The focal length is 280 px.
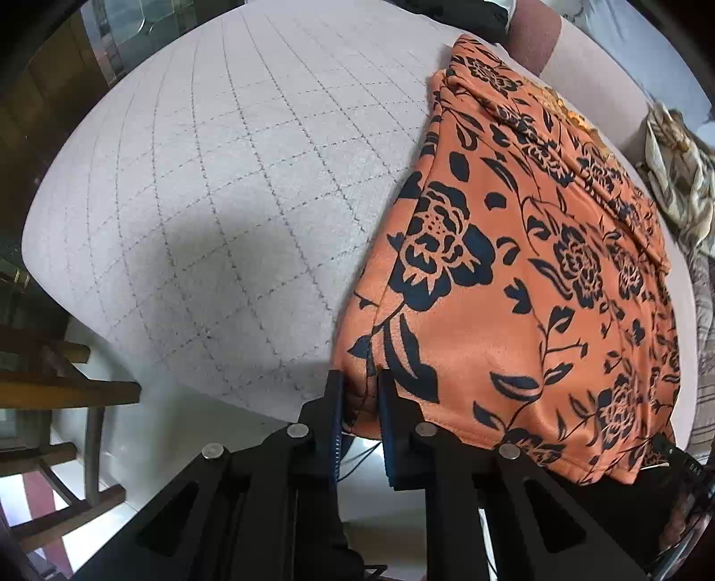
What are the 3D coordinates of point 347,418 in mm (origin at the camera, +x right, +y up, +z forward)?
(-4, -53, 123)

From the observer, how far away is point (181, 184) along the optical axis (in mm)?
122

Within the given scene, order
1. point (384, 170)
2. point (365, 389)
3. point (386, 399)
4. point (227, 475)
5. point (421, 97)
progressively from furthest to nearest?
point (421, 97)
point (384, 170)
point (365, 389)
point (386, 399)
point (227, 475)

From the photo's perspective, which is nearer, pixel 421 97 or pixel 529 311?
pixel 529 311

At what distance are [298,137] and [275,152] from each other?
0.019 m

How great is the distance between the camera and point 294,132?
5.66 inches

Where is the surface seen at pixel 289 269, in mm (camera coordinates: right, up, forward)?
(-31, 17, 125)

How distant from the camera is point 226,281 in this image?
4.62 inches

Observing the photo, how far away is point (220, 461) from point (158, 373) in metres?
0.073

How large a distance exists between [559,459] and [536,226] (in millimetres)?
167

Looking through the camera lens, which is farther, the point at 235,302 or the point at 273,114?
the point at 273,114

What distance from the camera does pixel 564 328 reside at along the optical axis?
149mm

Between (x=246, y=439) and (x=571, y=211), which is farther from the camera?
(x=571, y=211)

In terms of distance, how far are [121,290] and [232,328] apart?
71 mm

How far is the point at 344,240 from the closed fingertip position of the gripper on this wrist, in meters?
0.068

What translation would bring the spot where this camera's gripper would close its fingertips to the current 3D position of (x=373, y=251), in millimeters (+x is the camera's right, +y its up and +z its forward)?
(9, 62, 3)

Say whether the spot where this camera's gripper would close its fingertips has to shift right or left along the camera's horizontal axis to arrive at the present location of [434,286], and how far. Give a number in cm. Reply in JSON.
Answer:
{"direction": "right", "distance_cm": 3.9}

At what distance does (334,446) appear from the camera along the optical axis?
0.076m

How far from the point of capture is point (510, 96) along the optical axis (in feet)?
0.688

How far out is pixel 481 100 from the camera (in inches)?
7.55

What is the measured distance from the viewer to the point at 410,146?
15.7 centimetres

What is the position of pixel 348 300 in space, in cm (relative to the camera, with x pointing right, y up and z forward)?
(-0.4, 0.3, 12.9)

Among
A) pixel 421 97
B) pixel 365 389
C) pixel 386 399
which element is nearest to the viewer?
pixel 386 399

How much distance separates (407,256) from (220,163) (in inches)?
4.70

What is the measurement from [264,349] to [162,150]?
0.150m

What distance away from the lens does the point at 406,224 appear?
13.7cm

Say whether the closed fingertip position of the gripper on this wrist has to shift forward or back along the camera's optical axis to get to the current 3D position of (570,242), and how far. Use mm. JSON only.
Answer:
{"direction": "forward", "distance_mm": 39}
